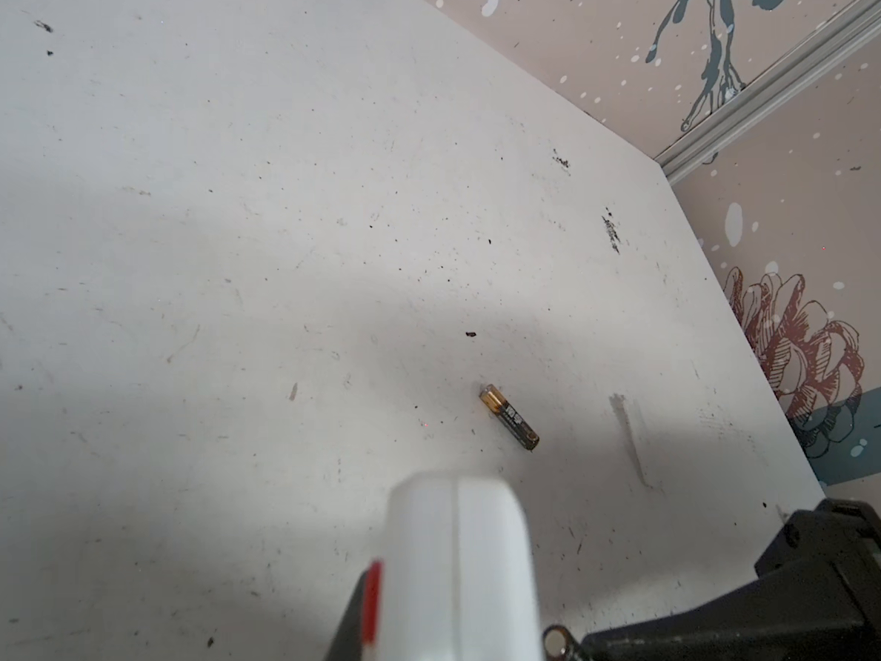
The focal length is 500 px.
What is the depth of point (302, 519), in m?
0.20
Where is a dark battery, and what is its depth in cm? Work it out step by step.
Pixel: (490, 393)
Edges: (483, 388), (536, 446)
Span in pixels = √((536 − 483)² + (446 − 388)²) = 79 px
True span ≈ 4.4 cm
Distance from the camera = focal length × true span / span in pixels = 500 × 4.4 / 79 = 27.8 cm
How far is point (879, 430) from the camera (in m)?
0.62
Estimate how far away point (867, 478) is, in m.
0.62
